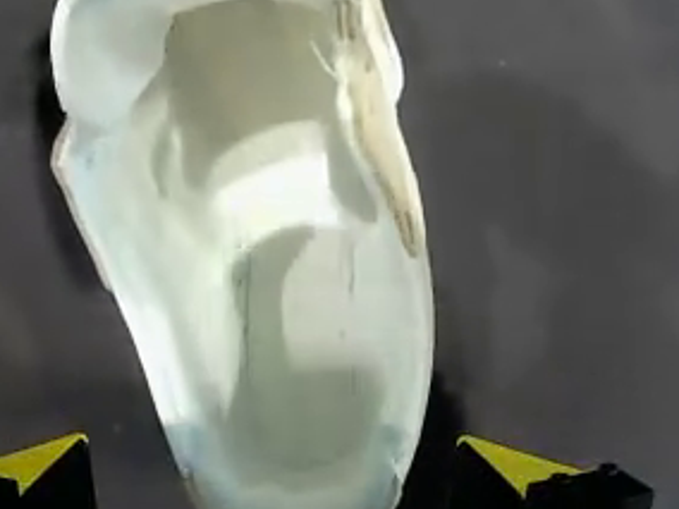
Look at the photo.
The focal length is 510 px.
Estimate how far from the lens the spot at (651,278) is. Answer in cm. No need to be exact. Number only. Answer: 23
Estimate how far from the lens the spot at (445,297) is. Answer in cm. No need to be exact. Number only. Answer: 22
Estimate how far from the lens the spot at (106,424) is. Answer in cm. No need to be exact. Number only. Answer: 21
Estimate how far from the lens the spot at (675,96) is. Answer in cm. No need to be exact. Number only. Answer: 23
